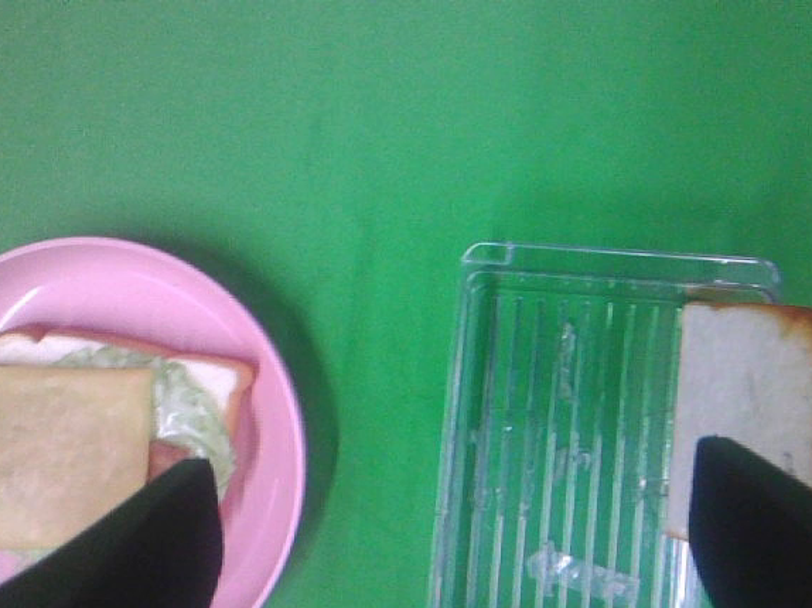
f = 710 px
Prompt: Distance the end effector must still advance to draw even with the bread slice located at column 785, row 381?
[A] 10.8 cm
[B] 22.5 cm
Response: A

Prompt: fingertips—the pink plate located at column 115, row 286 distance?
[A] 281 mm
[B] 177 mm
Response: A

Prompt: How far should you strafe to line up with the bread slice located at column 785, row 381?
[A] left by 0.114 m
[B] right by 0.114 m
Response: B

